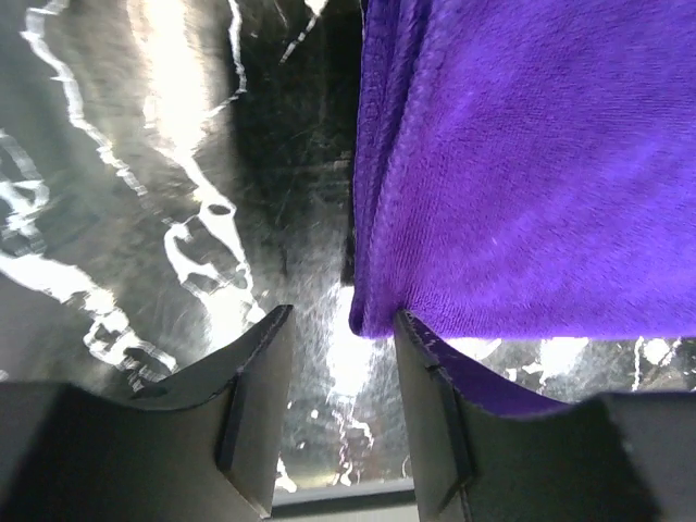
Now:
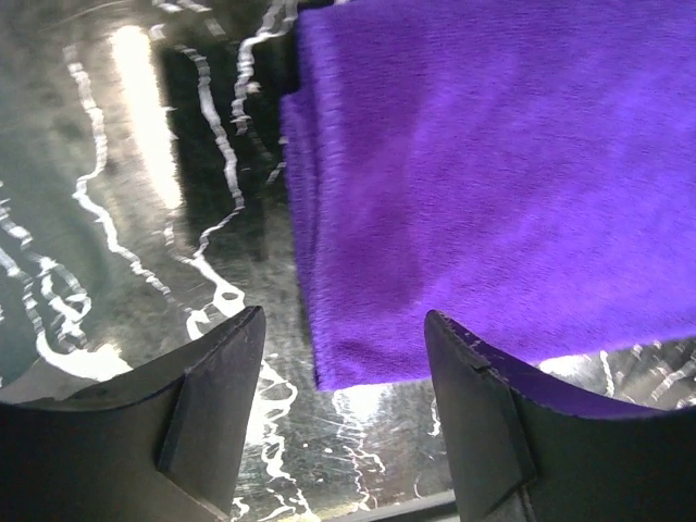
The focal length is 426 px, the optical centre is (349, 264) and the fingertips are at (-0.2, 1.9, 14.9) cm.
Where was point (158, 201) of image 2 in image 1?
[136, 65]
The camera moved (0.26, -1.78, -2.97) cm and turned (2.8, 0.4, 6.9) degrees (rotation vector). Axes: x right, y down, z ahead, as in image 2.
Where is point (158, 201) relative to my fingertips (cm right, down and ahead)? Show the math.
Match in image 1: (136, 65)
Lens distortion: small
Corrected for the turn = (136, 65) rotated by (-2.8, -0.4, -6.9) degrees = (116, 116)
Disparity in y = 116 - 201 = -85 px
Pixels from centre = 116 - 264 = -148 px
Depth = (focal length * move down - pixels from centre * move ahead) / disparity = (426 * (-1.78) - (-148) * (-2.97)) / (-85) = (-758.28 - 439.56) / (-85) = -1197.84 / (-85) = 14.1 cm
Right of the camera = (x - centre x) * depth / focal length = (158 - 349) * 14.1 / 426 = -6.3 cm
Down from the camera = (y - centre y) * depth / focal length = (201 - 264) * 14.1 / 426 = -2.1 cm
From the fingertips = (right, down, depth) - fingertips = (-6.3, -2.1, 14.1) - (-0.2, 1.9, 14.9) = (-6.1, -4.0, -0.8) cm
Would the fingertips close on that exact spot? no
